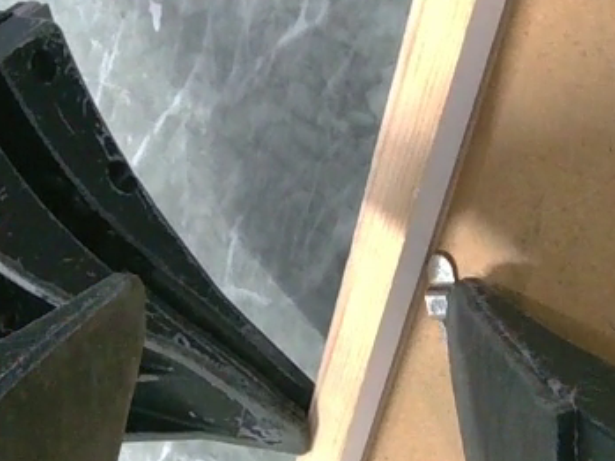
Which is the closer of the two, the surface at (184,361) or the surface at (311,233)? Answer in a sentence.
Of the surface at (184,361) and the surface at (311,233), the one in front from the camera's view is the surface at (184,361).
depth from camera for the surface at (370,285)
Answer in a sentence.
The distance from the camera to the surface at (370,285) comes out to 16.5 centimeters.
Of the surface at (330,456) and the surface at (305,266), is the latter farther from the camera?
Yes.
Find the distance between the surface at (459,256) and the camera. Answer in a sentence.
The estimated depth of the surface at (459,256) from the camera is 15.3 centimeters.
